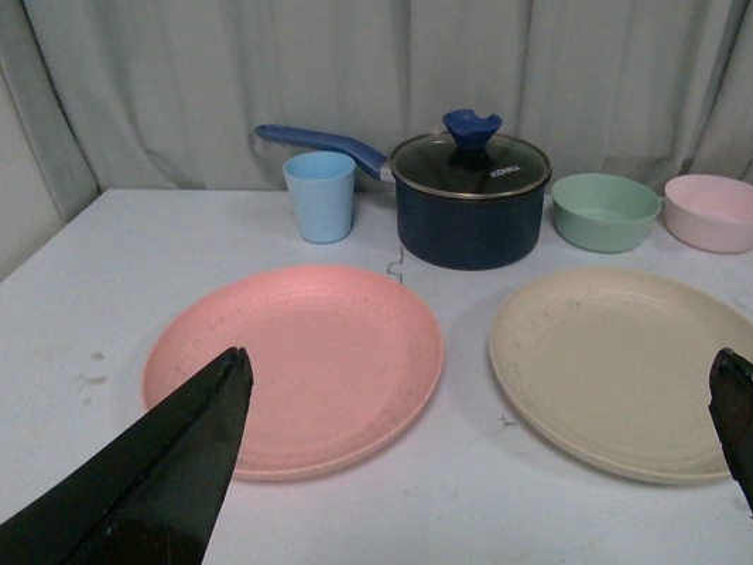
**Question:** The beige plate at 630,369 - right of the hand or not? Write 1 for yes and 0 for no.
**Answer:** 1

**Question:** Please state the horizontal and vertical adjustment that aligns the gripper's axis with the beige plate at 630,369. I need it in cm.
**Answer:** 16.1 cm right, 24.8 cm down.

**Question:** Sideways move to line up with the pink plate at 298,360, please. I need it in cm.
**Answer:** 10.6 cm left.

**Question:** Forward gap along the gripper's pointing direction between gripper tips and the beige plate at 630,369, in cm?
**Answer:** 25.7 cm.

